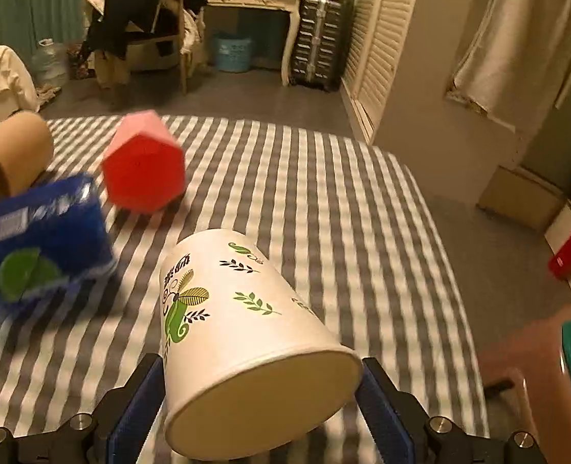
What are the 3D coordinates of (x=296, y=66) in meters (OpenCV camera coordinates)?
(0.099, -1.208, 2.079)

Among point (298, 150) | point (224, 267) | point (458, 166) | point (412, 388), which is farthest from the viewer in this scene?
point (458, 166)

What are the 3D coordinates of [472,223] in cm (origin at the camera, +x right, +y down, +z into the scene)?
(86.1, -6.5, 127.5)

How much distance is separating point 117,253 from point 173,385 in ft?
0.505

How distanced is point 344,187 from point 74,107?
82.02 inches

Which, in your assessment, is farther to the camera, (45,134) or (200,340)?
(45,134)

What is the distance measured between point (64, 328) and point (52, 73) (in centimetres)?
280.0

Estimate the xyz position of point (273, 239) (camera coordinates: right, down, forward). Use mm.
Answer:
(-9, 5, 237)

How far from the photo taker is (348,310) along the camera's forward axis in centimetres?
20.1

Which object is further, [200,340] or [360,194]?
[360,194]

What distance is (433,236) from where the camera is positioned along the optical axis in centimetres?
27.8

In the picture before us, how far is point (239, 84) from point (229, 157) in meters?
2.006

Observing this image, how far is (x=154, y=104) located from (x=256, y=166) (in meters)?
1.684

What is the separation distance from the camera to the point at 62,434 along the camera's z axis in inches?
2.01

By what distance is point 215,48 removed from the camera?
7.138 ft

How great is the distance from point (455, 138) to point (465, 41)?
0.428 metres

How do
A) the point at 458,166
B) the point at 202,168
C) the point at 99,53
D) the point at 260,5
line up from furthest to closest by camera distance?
the point at 260,5 → the point at 99,53 → the point at 458,166 → the point at 202,168

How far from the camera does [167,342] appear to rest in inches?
3.84

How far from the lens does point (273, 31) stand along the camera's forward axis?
213.8 cm

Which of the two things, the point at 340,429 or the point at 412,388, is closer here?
the point at 340,429

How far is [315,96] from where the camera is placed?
2.056 meters

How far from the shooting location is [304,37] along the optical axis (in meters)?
1.907

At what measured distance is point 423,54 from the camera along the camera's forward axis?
3.090 ft
